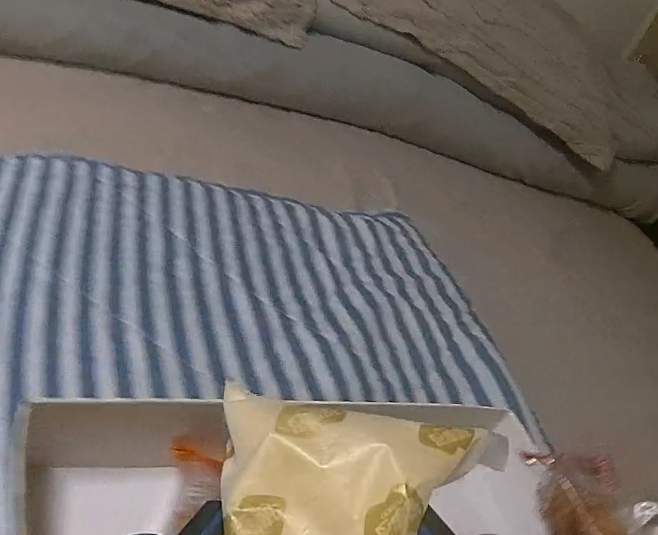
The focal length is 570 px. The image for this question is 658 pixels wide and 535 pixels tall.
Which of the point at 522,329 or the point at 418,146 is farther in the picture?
the point at 418,146

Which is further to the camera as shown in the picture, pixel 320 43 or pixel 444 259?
pixel 320 43

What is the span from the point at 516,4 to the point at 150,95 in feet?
2.518

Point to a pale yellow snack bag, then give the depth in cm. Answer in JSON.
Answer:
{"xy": [325, 497], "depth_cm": 12.9}

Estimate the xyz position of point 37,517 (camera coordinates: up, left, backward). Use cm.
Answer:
(-11.2, 13.9, -22.1)

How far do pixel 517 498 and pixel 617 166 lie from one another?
3.561 ft

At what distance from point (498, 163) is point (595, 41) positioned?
27.27 inches

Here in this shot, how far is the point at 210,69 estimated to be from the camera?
0.778 meters

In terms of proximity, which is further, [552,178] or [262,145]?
[552,178]

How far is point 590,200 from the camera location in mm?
1245

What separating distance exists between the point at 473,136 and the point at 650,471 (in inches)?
26.70

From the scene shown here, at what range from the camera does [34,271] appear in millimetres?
354

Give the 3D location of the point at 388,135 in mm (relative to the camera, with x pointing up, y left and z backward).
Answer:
(233, -103, -970)

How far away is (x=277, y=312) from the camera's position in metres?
0.435

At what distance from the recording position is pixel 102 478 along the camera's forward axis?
0.257 metres

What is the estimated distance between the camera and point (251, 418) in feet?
0.480

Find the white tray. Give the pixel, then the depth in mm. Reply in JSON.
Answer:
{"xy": [92, 429], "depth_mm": 246}

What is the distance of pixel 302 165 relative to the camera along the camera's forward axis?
71.4 centimetres

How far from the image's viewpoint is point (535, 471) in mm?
358
